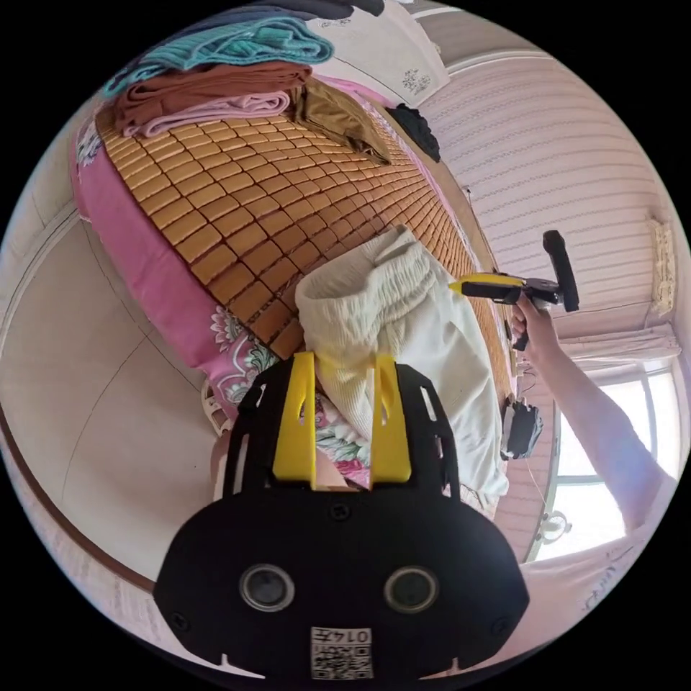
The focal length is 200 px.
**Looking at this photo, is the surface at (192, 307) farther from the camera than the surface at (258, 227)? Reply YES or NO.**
NO

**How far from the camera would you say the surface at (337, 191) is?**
about 25.4 cm

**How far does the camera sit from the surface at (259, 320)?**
about 17.0 cm

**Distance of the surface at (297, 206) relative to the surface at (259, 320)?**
about 15.6 cm

